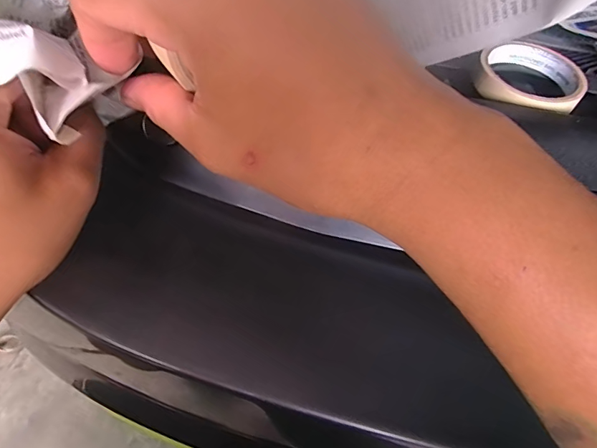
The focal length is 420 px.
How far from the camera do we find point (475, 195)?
125 mm

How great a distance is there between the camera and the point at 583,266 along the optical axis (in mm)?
119

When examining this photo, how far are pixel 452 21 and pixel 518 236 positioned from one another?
0.374ft

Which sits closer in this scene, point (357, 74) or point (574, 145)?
point (357, 74)

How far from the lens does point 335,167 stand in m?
0.131

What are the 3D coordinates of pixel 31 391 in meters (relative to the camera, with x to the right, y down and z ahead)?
(-0.585, 0.368, 0.920)

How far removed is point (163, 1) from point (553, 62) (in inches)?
15.07

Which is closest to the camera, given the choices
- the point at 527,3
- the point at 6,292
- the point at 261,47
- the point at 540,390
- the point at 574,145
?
the point at 261,47

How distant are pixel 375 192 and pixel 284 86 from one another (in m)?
0.043

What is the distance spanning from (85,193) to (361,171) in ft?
0.463

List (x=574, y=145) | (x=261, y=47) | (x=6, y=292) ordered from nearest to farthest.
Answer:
1. (x=261, y=47)
2. (x=6, y=292)
3. (x=574, y=145)

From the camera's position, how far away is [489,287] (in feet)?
0.417

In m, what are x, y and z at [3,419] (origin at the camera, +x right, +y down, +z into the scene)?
(-0.621, 0.411, 0.883)

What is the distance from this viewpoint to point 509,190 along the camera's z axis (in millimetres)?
125

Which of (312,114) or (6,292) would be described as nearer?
(312,114)

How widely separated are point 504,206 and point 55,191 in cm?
18.2

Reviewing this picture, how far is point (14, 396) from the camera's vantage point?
915 millimetres

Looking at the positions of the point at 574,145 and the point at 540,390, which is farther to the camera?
the point at 574,145

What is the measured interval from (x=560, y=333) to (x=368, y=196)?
0.226 feet

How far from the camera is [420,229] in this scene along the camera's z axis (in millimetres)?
132

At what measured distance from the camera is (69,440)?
2.793ft

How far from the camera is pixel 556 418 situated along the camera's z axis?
135mm

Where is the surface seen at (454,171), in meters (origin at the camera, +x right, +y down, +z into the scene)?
(0.048, -0.016, 0.126)
